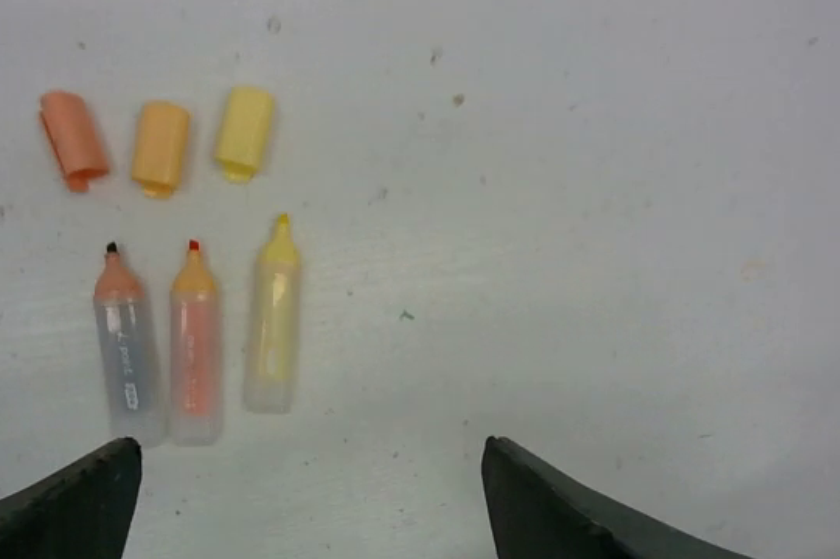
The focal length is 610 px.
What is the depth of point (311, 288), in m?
0.324
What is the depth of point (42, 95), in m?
0.296
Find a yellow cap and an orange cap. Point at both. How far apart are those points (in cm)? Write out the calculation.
Yellow cap: at (162, 131), depth ≈ 29.2 cm
Orange cap: at (65, 117), depth ≈ 28.1 cm
Difference in the image plane ≈ 4.2 cm
Depth difference = 29.2 - 28.1 = 1.1 cm
Total distance = sqrt(difference in the image plane^2 + depth difference^2) = sqrt(4.2^2 + 1.1^2) = 4.3 cm
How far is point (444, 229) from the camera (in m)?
0.338
